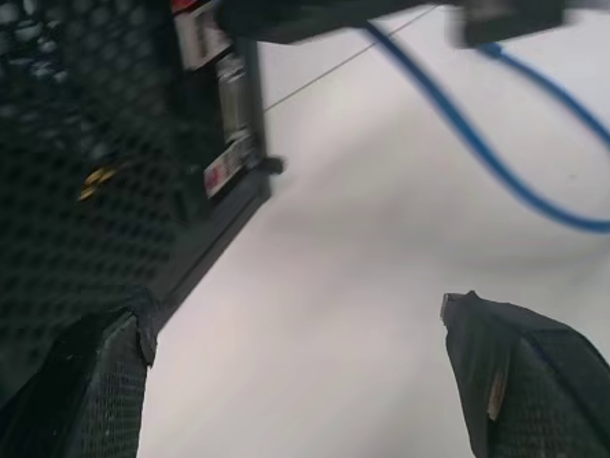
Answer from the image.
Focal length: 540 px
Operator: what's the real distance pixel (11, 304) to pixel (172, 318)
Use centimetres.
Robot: About 8.6 centimetres, straight-line.
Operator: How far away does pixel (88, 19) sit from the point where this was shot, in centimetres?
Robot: I'd estimate 16.1 centimetres.
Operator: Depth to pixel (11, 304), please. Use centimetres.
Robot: Looks like 15.5 centimetres.
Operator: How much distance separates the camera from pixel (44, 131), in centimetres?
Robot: The camera is 15.5 centimetres from pixel (44, 131).
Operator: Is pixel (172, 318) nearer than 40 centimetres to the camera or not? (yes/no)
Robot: Yes
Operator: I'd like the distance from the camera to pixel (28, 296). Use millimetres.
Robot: Roughly 161 millimetres from the viewpoint.
